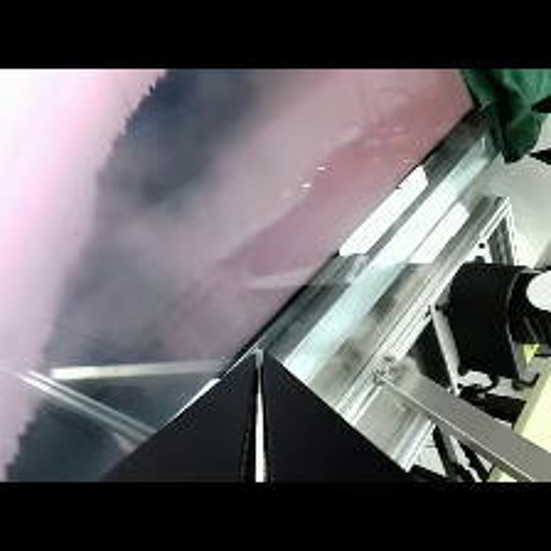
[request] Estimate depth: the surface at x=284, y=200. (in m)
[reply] 0.526
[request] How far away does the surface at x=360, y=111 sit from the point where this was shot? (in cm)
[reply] 58.6
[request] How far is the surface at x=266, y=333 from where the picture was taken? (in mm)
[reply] 535
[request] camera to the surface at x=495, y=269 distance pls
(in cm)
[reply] 69.6
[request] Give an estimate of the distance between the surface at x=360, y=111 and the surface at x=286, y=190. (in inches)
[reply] 5.2
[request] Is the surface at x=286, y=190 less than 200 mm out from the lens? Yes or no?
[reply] No
